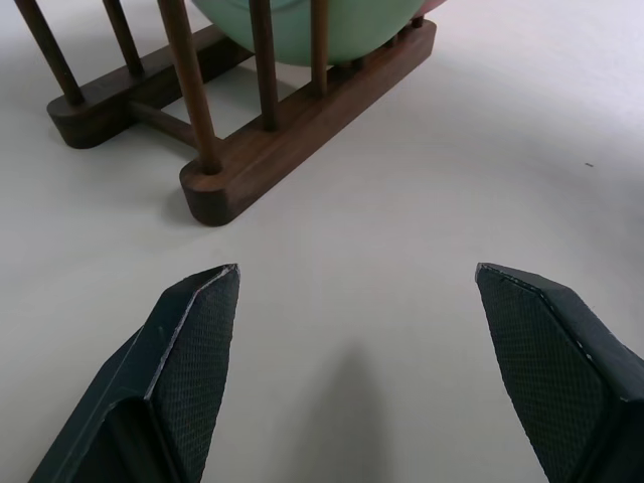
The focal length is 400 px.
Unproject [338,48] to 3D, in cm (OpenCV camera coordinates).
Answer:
(0.8, -9.4, 19.0)

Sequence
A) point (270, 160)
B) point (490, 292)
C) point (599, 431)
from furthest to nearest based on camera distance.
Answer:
point (270, 160) > point (490, 292) > point (599, 431)

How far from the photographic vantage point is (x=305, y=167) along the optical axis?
0.205 metres

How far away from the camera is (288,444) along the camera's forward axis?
4.44 inches

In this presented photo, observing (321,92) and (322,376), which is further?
(321,92)

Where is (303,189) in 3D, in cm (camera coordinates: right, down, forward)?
(-0.9, -2.6, 19.5)

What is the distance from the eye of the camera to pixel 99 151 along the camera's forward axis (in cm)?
21.0

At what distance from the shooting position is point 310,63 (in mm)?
205

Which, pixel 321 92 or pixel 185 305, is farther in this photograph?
pixel 321 92

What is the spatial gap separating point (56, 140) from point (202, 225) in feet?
0.373

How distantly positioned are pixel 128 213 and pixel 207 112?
2.50 inches

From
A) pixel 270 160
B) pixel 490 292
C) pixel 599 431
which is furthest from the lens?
pixel 270 160

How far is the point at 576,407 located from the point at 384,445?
6.3 cm

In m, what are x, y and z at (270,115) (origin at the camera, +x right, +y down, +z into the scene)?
(-0.024, -0.058, 0.179)

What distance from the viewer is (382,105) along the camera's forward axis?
0.241m

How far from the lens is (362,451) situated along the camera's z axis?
0.366ft

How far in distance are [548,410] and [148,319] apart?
0.074 m

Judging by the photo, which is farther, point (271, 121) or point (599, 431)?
point (271, 121)

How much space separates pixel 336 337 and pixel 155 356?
8.1 centimetres

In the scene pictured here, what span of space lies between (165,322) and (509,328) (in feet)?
0.232

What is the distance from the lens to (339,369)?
128 millimetres

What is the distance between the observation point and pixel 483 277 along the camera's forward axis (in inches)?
3.94

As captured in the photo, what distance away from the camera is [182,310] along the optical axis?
2.83 inches
